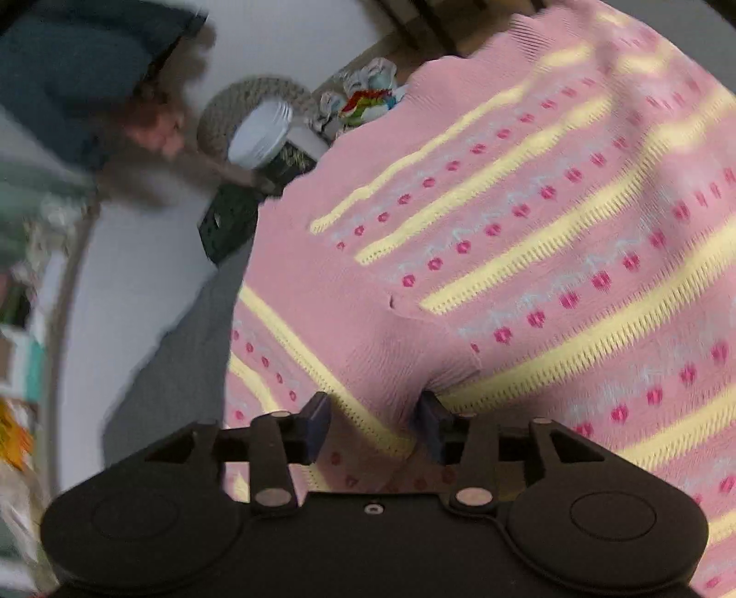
Give me the depth of the point at (x=375, y=440). Answer: 136 millimetres
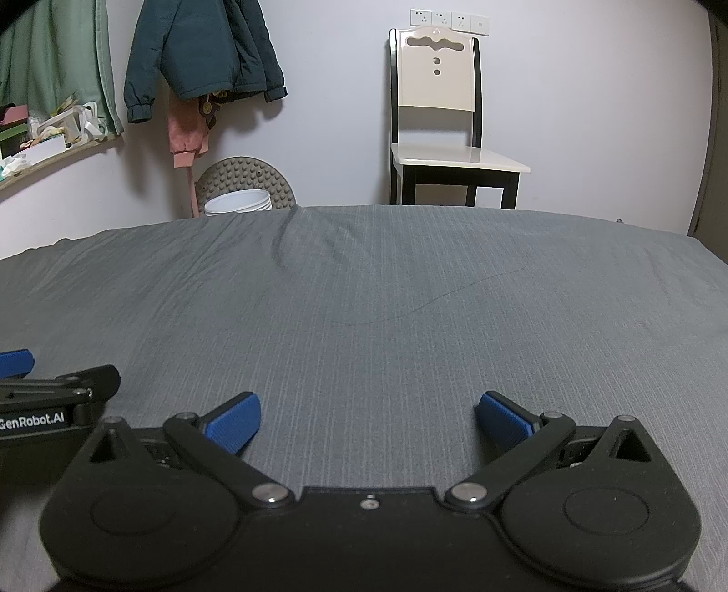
Give me the depth of the point at (x=472, y=130). Answer: 1289 millimetres
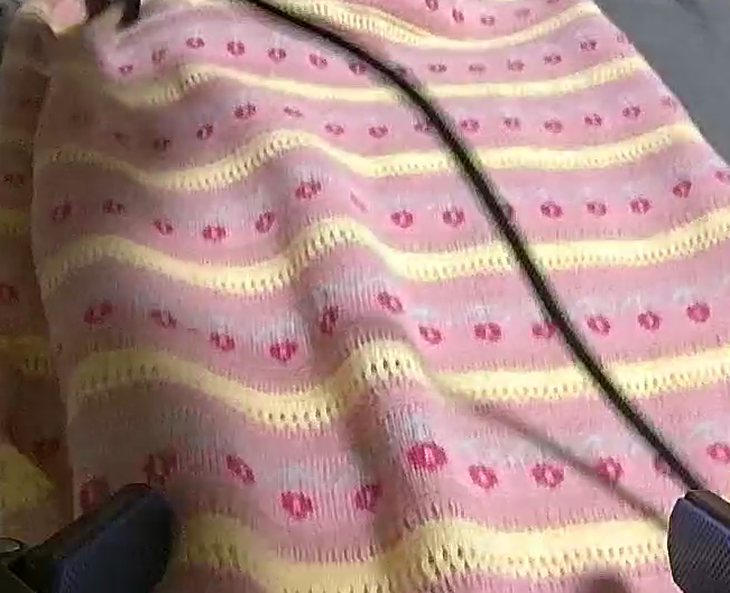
Give me the depth of the point at (x=640, y=288). Answer: 259 millimetres
